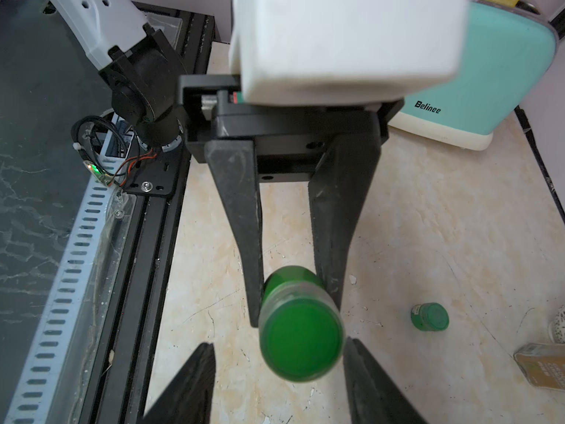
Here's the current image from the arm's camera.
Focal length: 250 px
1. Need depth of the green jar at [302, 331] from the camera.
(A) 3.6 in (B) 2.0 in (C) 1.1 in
(A)
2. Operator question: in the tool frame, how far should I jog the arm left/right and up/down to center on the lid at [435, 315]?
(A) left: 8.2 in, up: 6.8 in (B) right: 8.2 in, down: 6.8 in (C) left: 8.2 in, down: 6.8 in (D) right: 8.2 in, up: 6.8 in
(B)
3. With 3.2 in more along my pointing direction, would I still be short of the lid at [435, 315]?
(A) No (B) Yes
(B)
